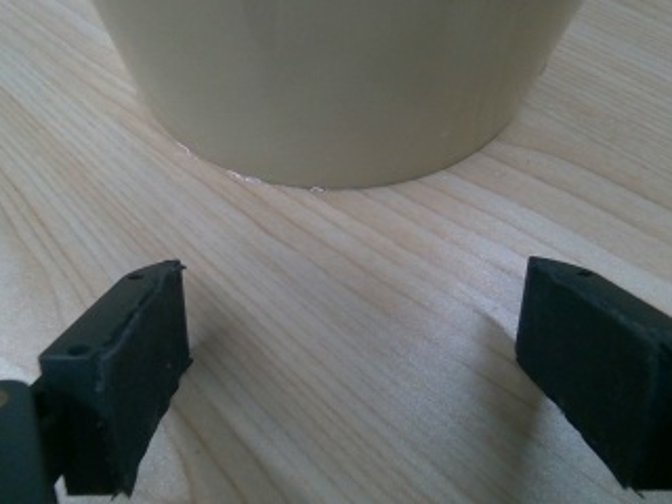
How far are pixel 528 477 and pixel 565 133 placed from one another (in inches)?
3.88

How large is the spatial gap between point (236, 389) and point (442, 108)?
7.8 cm

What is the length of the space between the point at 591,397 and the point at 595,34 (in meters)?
0.144

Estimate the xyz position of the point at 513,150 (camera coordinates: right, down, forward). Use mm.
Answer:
(52, -30, 136)

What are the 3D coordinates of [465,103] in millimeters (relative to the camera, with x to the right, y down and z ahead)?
(30, -35, 108)

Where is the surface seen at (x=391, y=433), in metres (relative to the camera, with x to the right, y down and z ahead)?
(0.011, 0.038, 0.096)

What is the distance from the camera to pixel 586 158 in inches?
5.33

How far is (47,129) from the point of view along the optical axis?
13.4 cm

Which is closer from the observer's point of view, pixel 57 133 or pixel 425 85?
pixel 425 85

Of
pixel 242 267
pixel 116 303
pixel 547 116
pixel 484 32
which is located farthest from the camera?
pixel 547 116

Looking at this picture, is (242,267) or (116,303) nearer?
(116,303)

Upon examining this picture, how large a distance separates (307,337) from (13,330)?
6.9 cm

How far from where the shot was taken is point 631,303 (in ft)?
0.234

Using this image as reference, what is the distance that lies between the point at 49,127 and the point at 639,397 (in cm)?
15.8

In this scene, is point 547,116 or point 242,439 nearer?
point 242,439

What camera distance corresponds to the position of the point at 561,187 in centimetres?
13.0

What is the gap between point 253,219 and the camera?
121mm

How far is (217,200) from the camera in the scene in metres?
0.123

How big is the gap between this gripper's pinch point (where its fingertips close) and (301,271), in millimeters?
12

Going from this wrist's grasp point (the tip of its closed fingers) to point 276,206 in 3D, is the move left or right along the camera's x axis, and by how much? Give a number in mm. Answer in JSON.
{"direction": "left", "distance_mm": 19}

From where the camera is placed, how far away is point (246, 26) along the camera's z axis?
8.3cm

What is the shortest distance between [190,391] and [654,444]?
3.25 inches

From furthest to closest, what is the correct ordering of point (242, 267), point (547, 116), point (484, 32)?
point (547, 116), point (242, 267), point (484, 32)

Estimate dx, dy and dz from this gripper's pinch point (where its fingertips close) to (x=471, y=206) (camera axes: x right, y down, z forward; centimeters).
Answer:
(3.4, -1.9, 1.3)

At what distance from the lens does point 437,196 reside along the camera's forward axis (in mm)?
127

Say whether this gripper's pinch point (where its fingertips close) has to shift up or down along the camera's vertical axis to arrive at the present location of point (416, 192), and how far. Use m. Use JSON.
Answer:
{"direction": "up", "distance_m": 0.023}

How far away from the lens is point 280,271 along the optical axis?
0.113 meters
